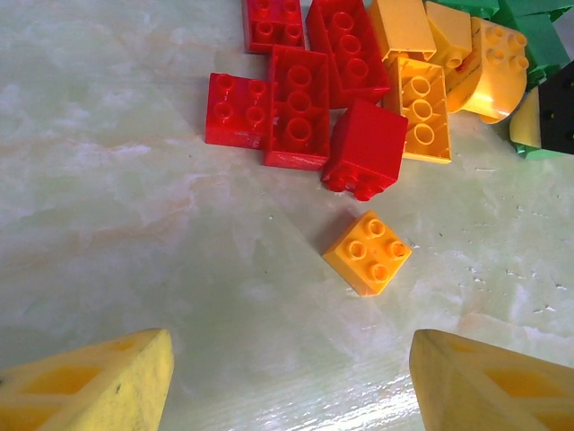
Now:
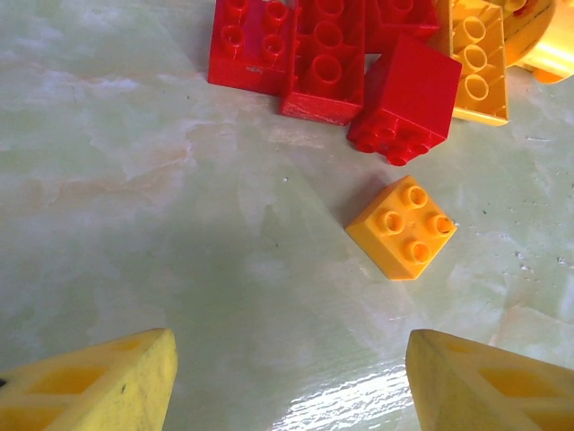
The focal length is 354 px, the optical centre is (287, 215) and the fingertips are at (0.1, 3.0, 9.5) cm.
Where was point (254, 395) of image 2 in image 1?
[252, 395]
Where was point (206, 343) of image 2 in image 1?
[211, 354]
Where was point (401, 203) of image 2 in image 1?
[364, 233]
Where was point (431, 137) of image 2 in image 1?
[385, 180]
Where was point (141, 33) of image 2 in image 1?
[151, 107]
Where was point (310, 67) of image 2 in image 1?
[286, 129]
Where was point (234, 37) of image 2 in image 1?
[224, 112]
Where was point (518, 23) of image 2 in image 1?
[459, 77]
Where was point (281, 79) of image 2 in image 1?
[263, 139]
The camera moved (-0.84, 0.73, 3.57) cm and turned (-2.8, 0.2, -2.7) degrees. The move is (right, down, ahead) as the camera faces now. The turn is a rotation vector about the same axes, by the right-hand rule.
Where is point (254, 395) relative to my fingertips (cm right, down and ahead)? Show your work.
Match in image 1: (252, 395)
Lens distortion: small
Corrected for the turn = (252, 395) rotated by (2.8, -0.2, 2.7) degrees = (244, 372)
Disparity in y = 372 - 395 = -23 px
Pixels from centre = 372 - 215 = 157 px
Depth = (focal length * move down - pixels from centre * move ahead) / disparity = (354 * 0.73 - 157 * 3.57) / (-23) = (258.42 - 560.49) / (-23) = -302.07 / (-23) = 13.1 cm
Right of the camera = (x - centre x) * depth / focal length = (254 - 287) * 13.1 / 354 = -1.2 cm
Down from the camera = (y - centre y) * depth / focal length = (395 - 215) * 13.1 / 354 = 6.7 cm
Offset = (right, down, depth) - fingertips = (-1.2, 6.7, 13.1) - (0.1, 3.0, 9.5) = (-1.3, 3.7, 3.6) cm
Between the fingers? no
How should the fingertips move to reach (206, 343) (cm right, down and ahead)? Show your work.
Match in image 1: (211, 354)
Lens distortion: small
Corrected for the turn = (211, 354) rotated by (2.8, -0.2, 2.7) degrees = (205, 331)
Disparity in y = 331 - 343 = -12 px
Pixels from centre = 331 - 215 = 116 px
Depth = (focal length * move down - pixels from centre * move ahead) / disparity = (354 * 0.73 - 116 * 3.57) / (-12) = (258.42 - 414.12) / (-12) = -155.7 / (-12) = 13.0 cm
Right of the camera = (x - centre x) * depth / focal length = (206 - 287) * 13.0 / 354 = -3.0 cm
Down from the camera = (y - centre y) * depth / focal length = (343 - 215) * 13.0 / 354 = 4.7 cm
Offset = (right, down, depth) - fingertips = (-3.0, 4.7, 13.0) - (0.1, 3.0, 9.5) = (-3.1, 1.7, 3.5) cm
Between the fingers? no
